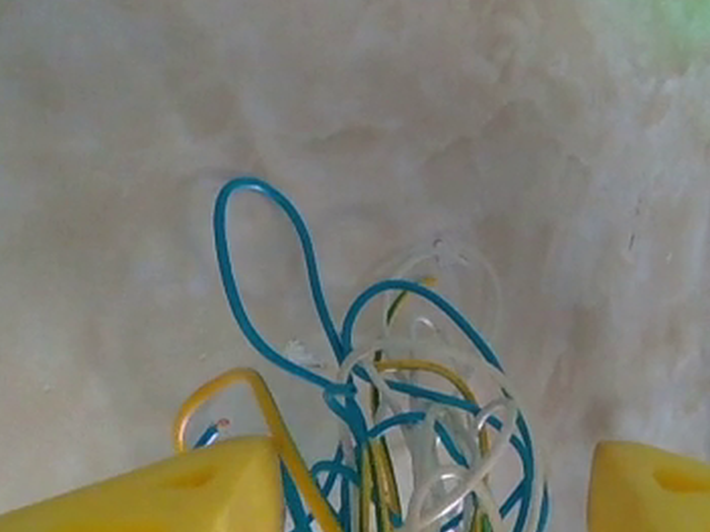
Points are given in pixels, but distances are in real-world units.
What's the length of the vector from the point at (621,421) to the point at (252,325)? roughly 19.0 cm
What's the length of the vector from the point at (140,399) to the point at (347,366)? roughly 4.5 cm
What's the length of the vector from the point at (232,47) to the point at (451,53)? roughly 6.8 cm
i need the depth for the point at (232,47) roughly 14.7 cm
Checking: how far is the point at (451,53) from my camera right now? roughly 19.4 cm
what is distance of the point at (621,421) to the camera roughly 29.9 cm
Please determine whether the point at (140,399) is closer to the camera than the point at (134,522). no
What's the camera's distance to the point at (252,325)? roughly 16.1 cm
